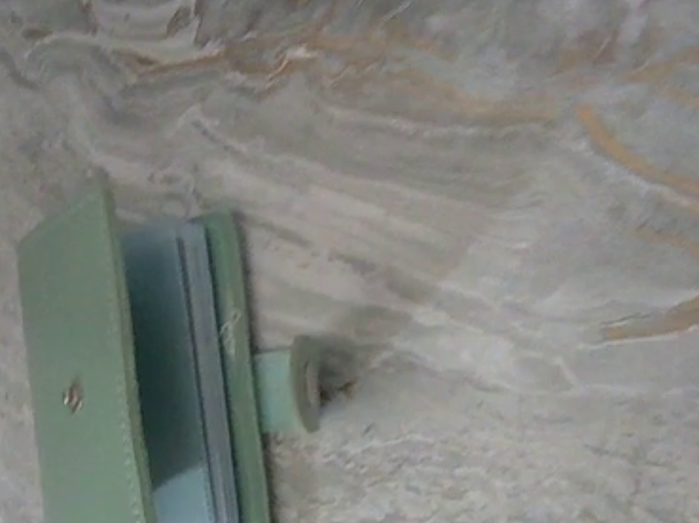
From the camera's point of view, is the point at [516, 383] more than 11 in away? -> no
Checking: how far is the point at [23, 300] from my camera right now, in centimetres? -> 22.3
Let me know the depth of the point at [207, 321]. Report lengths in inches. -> 8.0
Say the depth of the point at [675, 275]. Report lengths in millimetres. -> 155
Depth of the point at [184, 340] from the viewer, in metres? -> 0.203
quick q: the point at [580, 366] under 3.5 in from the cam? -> no
